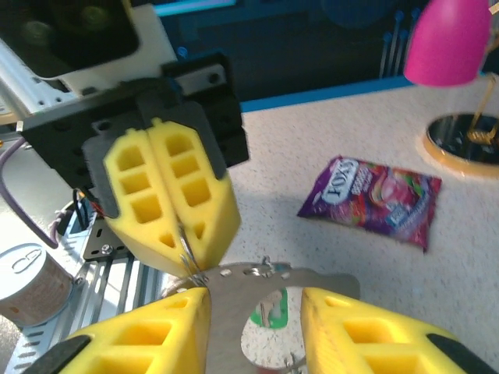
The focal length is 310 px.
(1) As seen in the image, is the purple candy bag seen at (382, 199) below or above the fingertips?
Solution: above
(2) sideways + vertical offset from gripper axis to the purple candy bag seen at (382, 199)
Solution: 6.7 inches to the right, 4.5 inches down
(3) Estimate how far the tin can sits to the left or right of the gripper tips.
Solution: 9.1 inches to the left
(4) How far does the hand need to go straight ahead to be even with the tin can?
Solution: approx. 6.9 inches
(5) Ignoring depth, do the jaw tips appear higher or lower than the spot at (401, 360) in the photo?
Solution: higher
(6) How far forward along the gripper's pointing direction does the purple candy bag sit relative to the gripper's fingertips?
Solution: approx. 11.1 inches
